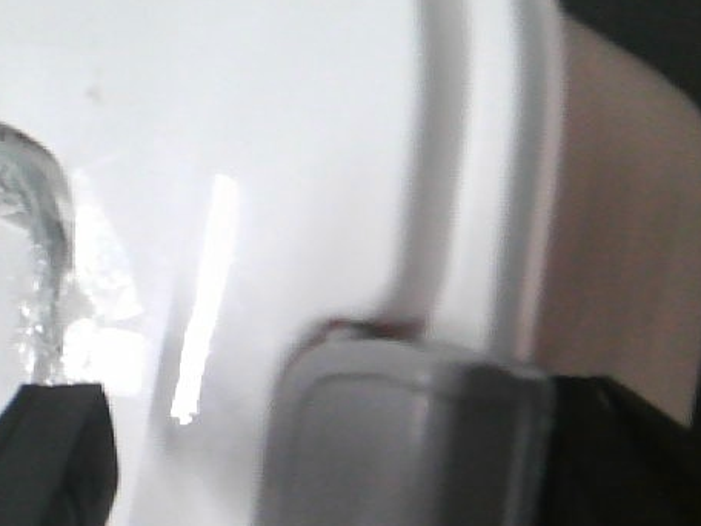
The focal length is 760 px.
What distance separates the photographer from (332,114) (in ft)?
0.328

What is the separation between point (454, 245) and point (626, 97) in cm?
5.6

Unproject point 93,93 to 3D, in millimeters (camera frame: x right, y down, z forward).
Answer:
(-56, -37, 161)

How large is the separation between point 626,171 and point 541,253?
3.7cm

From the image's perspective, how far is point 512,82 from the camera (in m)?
0.088

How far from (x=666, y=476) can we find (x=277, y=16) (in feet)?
0.250

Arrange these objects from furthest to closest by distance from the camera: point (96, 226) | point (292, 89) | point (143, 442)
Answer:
point (96, 226)
point (143, 442)
point (292, 89)

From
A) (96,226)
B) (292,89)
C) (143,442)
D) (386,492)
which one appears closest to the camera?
(386,492)

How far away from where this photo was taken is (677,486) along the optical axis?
85 millimetres

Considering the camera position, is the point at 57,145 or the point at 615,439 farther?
the point at 57,145

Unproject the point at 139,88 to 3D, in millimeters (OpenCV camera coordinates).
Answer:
(-41, -34, 144)

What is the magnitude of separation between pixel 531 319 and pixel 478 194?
0.016m

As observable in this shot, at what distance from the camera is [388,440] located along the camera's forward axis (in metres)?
0.083

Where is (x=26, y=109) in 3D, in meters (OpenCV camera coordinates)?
(-0.080, -0.038, 0.183)

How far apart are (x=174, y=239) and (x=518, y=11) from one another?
0.069m

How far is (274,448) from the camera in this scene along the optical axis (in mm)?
104

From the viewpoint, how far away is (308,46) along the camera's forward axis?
104 mm

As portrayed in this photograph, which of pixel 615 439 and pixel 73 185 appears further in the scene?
pixel 73 185

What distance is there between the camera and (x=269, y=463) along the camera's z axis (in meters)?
0.106

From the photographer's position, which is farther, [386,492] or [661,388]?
[661,388]

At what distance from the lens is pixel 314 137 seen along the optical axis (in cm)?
10.3

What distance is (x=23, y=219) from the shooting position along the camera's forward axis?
180mm

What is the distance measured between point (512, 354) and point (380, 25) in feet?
0.141
